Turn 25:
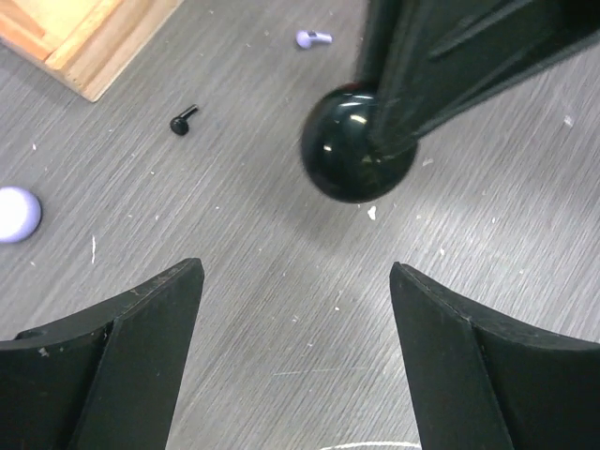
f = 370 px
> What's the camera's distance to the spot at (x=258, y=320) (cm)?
28.9 cm.
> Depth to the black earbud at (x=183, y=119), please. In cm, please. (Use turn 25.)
32.9 cm.
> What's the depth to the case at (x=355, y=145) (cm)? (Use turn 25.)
13.6 cm.
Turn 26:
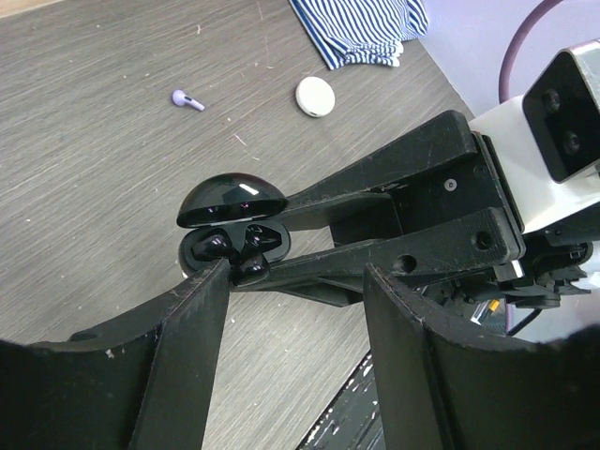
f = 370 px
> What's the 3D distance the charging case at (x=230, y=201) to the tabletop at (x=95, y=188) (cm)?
23.5 cm.
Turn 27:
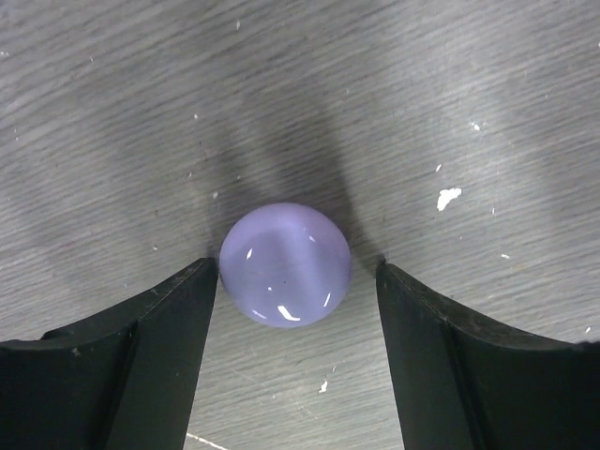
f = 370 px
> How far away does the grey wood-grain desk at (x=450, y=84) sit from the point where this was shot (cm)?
12.3 cm.
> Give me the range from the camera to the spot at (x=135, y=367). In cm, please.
7.6 cm.
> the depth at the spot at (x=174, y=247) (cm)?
14.8 cm.
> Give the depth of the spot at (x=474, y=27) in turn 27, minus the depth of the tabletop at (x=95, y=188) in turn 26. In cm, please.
-20.4 cm.
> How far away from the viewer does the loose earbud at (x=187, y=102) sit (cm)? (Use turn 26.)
36.9 cm.
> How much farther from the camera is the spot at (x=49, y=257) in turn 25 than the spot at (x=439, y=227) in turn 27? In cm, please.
17.2 cm.
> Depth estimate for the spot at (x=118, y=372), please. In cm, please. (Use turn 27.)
6.9 cm.
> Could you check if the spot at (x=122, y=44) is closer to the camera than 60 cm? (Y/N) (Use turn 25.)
Y.
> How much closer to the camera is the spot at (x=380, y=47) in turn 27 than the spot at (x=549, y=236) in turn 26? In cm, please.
9.7 cm.
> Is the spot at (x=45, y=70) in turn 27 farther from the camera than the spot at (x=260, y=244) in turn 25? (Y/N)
N.
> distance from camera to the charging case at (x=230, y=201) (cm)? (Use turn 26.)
14.3 cm.
